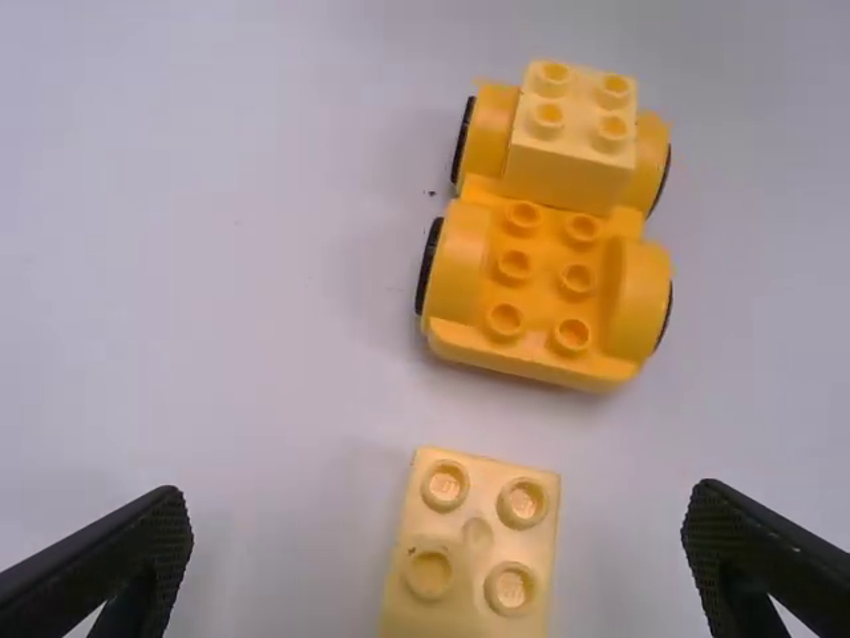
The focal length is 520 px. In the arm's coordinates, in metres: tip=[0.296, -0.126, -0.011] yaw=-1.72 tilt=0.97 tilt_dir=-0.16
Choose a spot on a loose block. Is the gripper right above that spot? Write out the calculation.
Loose block: pixel (476, 533)
Going straight down, the gripper lands at: (438, 521)
Offset right in the image ≈ 0.007 m
Offset up in the image ≈ -0.002 m
Image right, in the arm's axes = (cos(yaw), sin(yaw)) = (cos(-1.72), sin(-1.72)) = (-0.149, -0.989)
Image up, in the arm's axes = (-sin(yaw), cos(yaw)) = (0.989, -0.149)
Move = offset right × image right + offset up × image up = 0.007 × (-0.149, -0.989) + (-0.002) × (0.989, -0.149) = (-0.003, -0.007) m
New position = tip + move = (0.296, -0.126) + (-0.003, -0.007) = (0.293, -0.133) m
Length of the move = √((-0.003)² + (-0.007)²) = 0.008 m
Lined up (within 0.02 m)? 0.008 < 0.02, so yes
